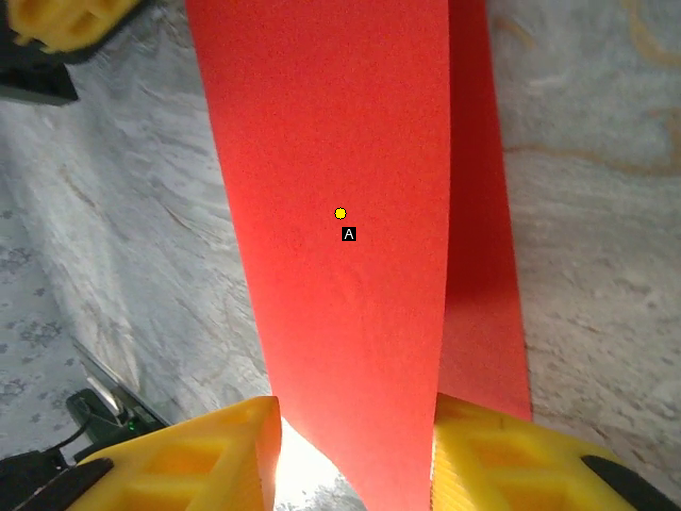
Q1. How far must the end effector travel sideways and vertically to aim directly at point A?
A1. left: 0.001 meters; up: 0.033 meters

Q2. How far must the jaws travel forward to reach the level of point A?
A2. 0.040 meters

